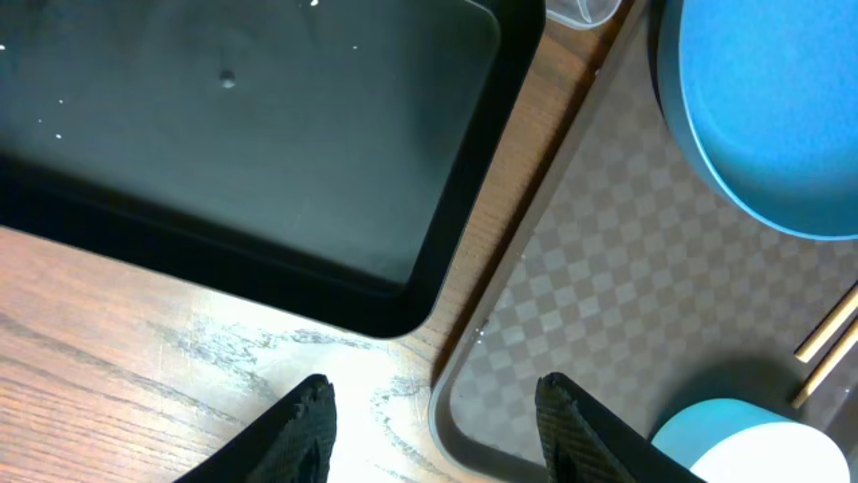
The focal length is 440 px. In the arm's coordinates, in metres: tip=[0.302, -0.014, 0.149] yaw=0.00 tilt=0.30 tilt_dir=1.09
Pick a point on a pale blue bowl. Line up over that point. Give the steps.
Pale blue bowl: at (758, 55)
Where the gripper would land: (392, 249)
Offset right in the picture ≈ 0.210 m
Offset up in the picture ≈ 0.111 m
Picture right, in the arm's axes = (cos(yaw), sin(yaw)) = (cos(0.00), sin(0.00)) = (1.000, 0.000)
Picture up, in the arm's axes = (-sin(yaw), cos(yaw)) = (0.000, 1.000)
Move = offset right × picture right + offset up × picture up = 0.210 × (1.000, 0.000) + 0.111 × (0.000, 1.000) = (0.210, 0.111) m
New position = tip + move = (0.302, -0.014) + (0.210, 0.111) = (0.512, 0.097) m
Length of the move = √(0.210² + 0.111²) = 0.238 m
Lined up before the move (within 0.02 m)? 0.238 ≥ 0.02, so no
